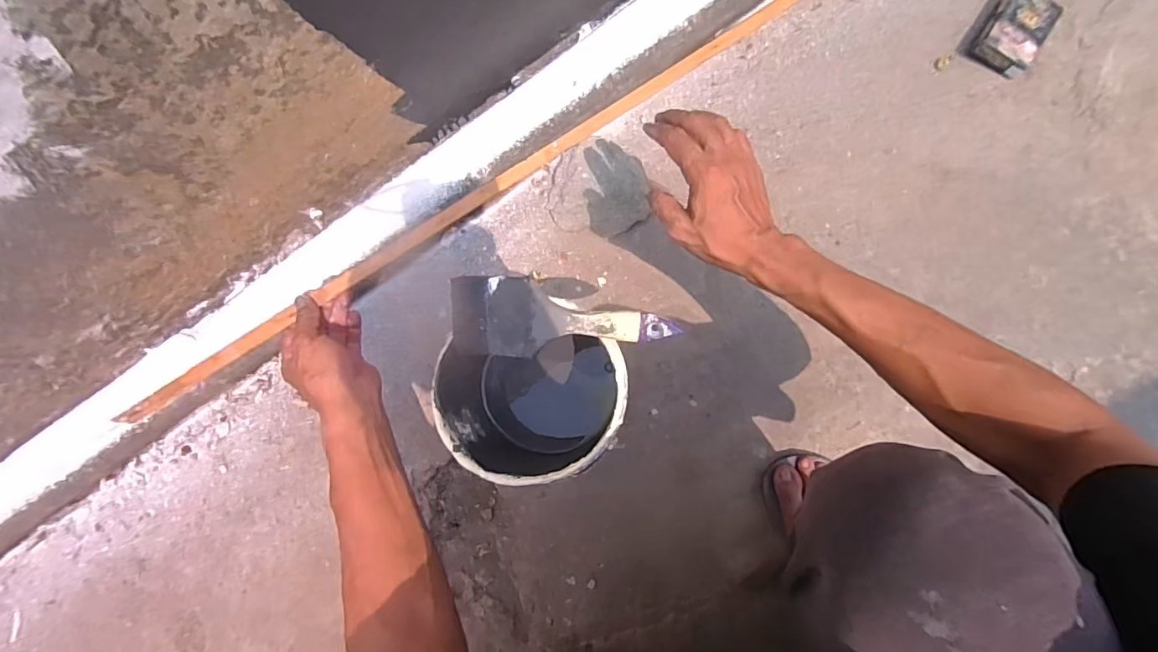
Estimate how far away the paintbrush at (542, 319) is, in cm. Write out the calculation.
Edges: (452, 325), (681, 325)
Actual span across the line of sight ≈ 20.1 cm
Span in pixels = 681 - 452 = 229 px
Focal length ≈ 500 px
Depth = focal length · actual span / span in pixels = 500 · 20.1 / 229 = 43.9 cm
